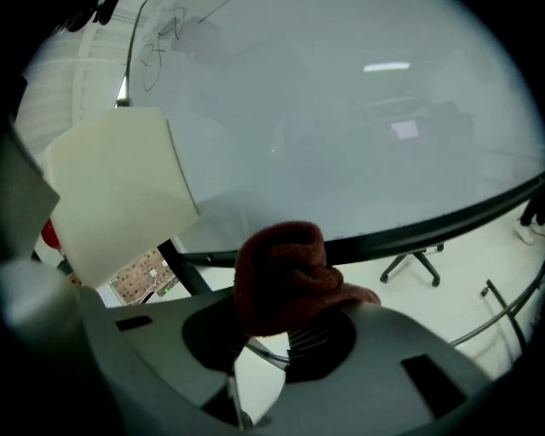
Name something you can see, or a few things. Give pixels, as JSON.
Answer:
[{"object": "cloth", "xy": [285, 273]}]

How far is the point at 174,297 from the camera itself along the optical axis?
1.463m
